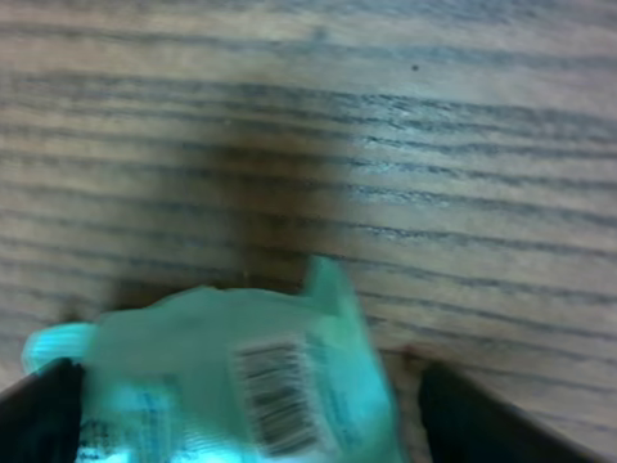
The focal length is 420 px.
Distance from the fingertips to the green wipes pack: 1.3 cm.
